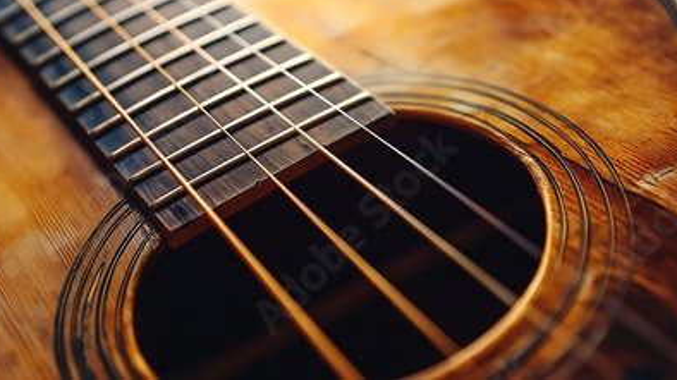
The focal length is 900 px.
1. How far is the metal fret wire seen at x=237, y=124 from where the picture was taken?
~20.1 centimeters
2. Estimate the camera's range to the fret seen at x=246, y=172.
~19.1 centimeters
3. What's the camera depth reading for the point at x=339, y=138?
~19.5 centimeters
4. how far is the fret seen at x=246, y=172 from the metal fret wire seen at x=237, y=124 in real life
~1.5 centimeters
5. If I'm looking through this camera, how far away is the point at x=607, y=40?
~21.4 centimeters
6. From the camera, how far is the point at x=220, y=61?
~21.7 centimeters
